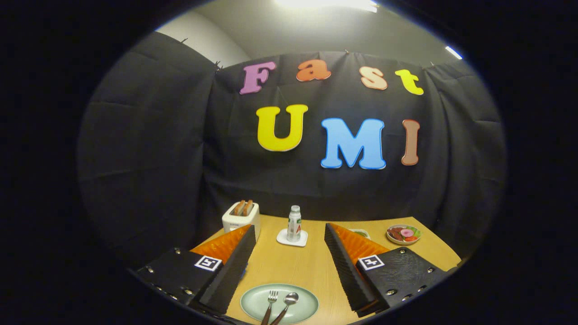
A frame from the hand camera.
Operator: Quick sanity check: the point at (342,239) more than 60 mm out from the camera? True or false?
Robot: True
